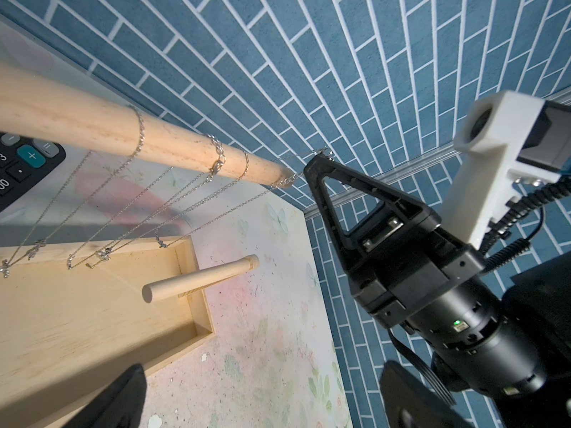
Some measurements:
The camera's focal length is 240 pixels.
find the forward offset of the top dowel located at (77, 122) from the fingertips along the gripper's axis
Tell me briefly.
About 0.9 in.

Tell me the sideways offset of the jewelry display stand located at (39, 315) relative to the end effector. Tell me briefly.
Maybe 8.7 in left.

Is the top dowel located at (77, 122) positioned to the left or right of the gripper in this frame? Answer in a sentence.
It's left for the top dowel located at (77, 122).

Forward gap along the gripper's pointing direction between gripper tips and the jewelry display stand located at (39, 315)? Tell me briefly.
About 4.5 in.

For the gripper to line up with the top dowel located at (77, 122), what vertical move in the tool frame is needed? Tell me briefly.
About 3.2 in up.

